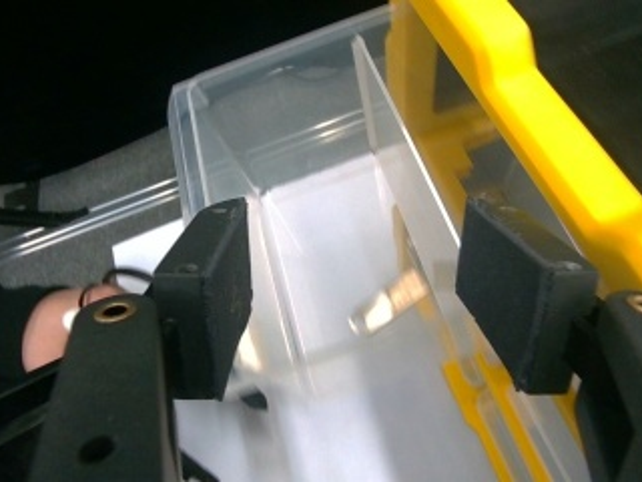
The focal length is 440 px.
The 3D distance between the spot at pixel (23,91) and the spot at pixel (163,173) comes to 41cm.
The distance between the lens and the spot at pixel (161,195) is 133cm.
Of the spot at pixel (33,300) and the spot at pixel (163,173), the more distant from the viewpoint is the spot at pixel (163,173).
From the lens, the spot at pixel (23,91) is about 102cm away.
